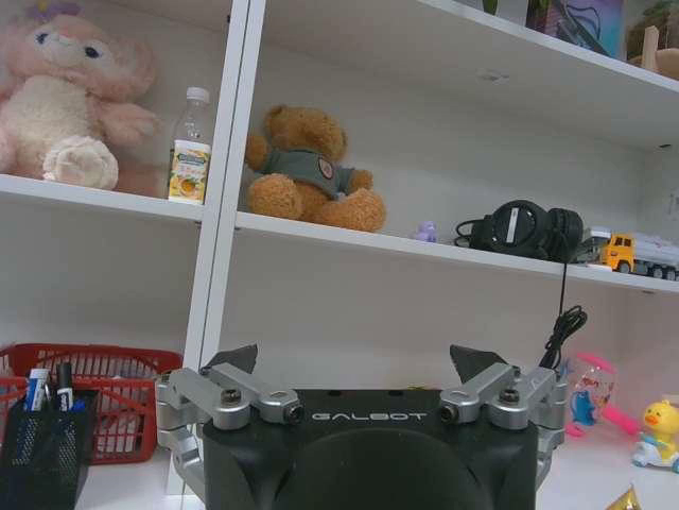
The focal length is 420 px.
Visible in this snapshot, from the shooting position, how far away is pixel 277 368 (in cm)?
76.0

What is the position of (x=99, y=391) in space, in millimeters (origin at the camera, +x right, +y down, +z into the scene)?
(-284, 160, 498)

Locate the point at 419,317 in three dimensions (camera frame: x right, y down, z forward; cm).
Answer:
(17.1, 11.7, 83.8)

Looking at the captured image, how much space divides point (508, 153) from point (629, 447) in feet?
2.159

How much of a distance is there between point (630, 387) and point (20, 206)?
4.221ft

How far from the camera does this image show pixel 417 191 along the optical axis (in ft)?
2.729

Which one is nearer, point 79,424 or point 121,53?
point 79,424

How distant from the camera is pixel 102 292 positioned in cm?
67.2

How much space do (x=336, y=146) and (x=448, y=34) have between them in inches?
9.39

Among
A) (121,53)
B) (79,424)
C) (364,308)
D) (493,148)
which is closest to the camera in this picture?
(79,424)

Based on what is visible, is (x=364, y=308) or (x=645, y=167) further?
(x=645, y=167)

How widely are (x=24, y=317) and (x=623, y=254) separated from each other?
1074 mm

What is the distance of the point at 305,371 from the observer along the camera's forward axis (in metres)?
0.775

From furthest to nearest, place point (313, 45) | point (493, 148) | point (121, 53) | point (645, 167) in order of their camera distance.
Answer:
point (645, 167)
point (493, 148)
point (313, 45)
point (121, 53)

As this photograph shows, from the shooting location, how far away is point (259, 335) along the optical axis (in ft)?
2.460

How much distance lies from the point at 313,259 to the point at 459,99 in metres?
0.449

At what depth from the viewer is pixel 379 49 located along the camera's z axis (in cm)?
70.0

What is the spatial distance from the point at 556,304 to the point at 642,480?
0.360 meters

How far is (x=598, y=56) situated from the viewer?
0.661m

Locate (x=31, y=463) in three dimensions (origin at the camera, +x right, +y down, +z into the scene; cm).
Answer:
(-30.8, 20.8, 41.9)

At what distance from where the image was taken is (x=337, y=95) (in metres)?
0.776

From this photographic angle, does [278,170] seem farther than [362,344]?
No

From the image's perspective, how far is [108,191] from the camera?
460 millimetres
